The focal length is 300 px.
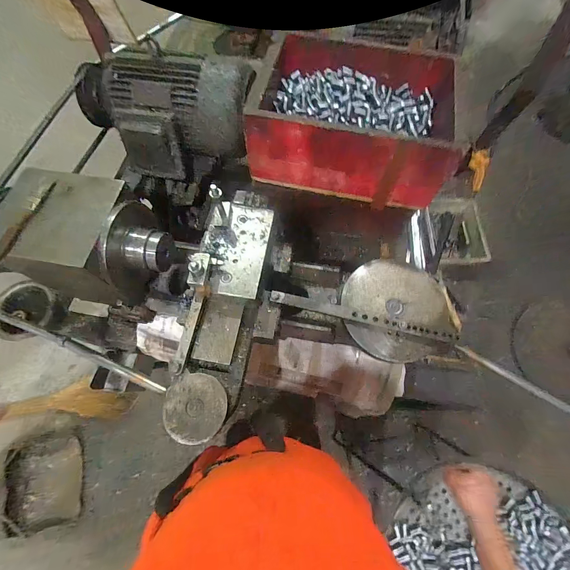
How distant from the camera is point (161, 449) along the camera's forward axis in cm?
127.3

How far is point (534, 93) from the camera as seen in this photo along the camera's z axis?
22.94 inches

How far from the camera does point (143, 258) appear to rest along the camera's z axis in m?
0.481

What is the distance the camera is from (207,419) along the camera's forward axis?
0.452m

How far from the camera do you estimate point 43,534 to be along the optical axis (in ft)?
3.722

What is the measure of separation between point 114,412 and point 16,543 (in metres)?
0.505

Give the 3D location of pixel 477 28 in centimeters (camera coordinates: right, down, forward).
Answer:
(41.9, -55.9, 65.6)

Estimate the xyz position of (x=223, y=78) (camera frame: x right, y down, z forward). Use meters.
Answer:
(-0.122, -0.406, 0.592)

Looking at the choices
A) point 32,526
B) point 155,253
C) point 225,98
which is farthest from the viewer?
point 32,526

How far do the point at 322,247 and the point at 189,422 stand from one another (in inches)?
19.50

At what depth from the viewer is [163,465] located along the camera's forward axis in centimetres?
125.2

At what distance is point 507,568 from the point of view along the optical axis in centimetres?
41.4

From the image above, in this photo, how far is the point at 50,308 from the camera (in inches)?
26.24

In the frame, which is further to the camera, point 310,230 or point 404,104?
point 310,230

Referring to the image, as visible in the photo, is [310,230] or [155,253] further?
[310,230]

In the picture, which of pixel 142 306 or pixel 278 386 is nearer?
pixel 142 306

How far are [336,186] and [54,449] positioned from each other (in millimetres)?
1530

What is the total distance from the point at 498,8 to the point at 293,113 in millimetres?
493

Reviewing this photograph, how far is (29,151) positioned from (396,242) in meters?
0.790

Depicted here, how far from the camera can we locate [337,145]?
0.550m

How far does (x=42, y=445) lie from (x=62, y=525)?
31.0cm

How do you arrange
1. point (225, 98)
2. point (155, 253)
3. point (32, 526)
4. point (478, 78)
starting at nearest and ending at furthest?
point (155, 253)
point (225, 98)
point (478, 78)
point (32, 526)

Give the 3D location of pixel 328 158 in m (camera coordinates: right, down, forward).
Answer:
(0.082, -0.238, 0.570)
